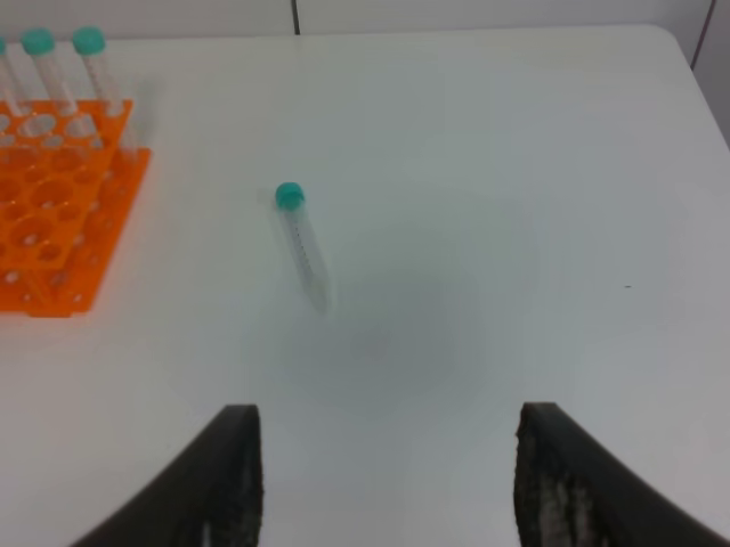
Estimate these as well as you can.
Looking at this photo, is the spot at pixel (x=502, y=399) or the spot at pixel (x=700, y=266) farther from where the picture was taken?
The spot at pixel (x=700, y=266)
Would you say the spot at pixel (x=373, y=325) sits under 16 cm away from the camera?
No
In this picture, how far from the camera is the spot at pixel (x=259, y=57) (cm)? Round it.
54 cm
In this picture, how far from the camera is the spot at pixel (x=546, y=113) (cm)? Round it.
47 cm
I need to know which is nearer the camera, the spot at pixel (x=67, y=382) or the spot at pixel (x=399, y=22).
The spot at pixel (x=67, y=382)
